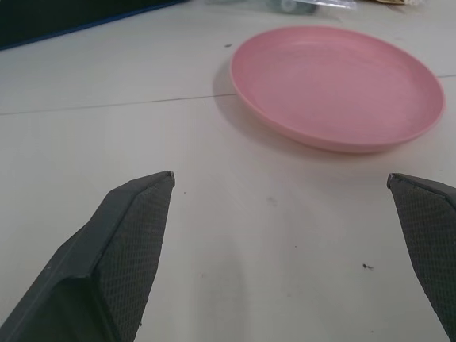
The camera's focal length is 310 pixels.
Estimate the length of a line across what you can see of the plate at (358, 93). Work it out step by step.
Physical size ≈ 18.3 cm
Endpoints: (230, 68), (443, 111)
Size in pixels = sqrt((443 - 230)^2 + (111 - 68)^2) = 217 px
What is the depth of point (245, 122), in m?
0.27
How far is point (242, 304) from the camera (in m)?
0.16
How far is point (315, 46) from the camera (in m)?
0.35
